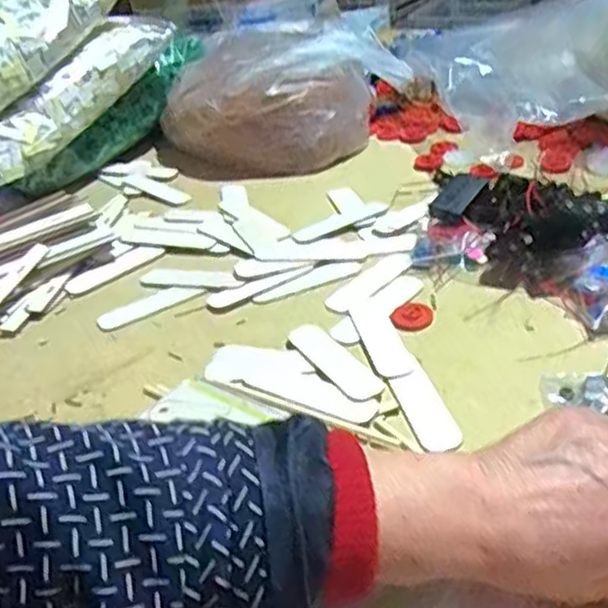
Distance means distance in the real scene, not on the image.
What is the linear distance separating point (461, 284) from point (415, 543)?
33.7 cm

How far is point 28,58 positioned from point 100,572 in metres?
0.61

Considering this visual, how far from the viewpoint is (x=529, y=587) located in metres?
0.32

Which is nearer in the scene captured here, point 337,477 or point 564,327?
point 337,477

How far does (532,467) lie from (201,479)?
0.15 meters

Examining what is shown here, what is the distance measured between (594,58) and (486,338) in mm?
401

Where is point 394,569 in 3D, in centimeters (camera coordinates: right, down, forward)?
(3.8, 11.3, 30.1)

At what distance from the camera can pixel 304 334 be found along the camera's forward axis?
55.8 centimetres

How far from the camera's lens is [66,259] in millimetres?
666

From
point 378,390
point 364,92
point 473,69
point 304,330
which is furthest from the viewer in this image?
point 364,92

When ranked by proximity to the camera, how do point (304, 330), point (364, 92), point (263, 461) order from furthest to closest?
point (364, 92), point (304, 330), point (263, 461)

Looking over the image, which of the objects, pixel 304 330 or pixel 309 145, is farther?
pixel 309 145

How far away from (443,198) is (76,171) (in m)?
0.43

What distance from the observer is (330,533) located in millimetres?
285

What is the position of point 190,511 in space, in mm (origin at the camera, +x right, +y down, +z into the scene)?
(-44, 81, 277)

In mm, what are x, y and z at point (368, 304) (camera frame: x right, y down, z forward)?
(54, 0, 592)

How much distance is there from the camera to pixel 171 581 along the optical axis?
0.891 feet

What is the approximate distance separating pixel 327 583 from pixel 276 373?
9.80 inches

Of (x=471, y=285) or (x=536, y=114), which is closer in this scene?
(x=471, y=285)

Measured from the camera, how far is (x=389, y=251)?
660 mm

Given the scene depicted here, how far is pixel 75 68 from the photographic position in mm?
782

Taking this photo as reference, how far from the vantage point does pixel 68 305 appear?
2.093ft

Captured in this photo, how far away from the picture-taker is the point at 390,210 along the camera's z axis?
2.341 feet
